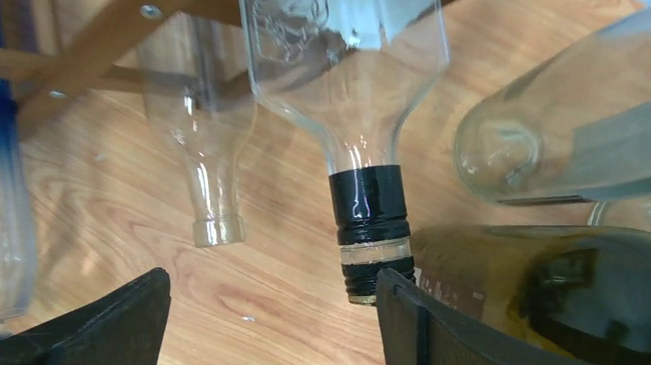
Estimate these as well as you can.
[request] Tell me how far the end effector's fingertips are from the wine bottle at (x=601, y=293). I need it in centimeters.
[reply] About 10.2 cm.
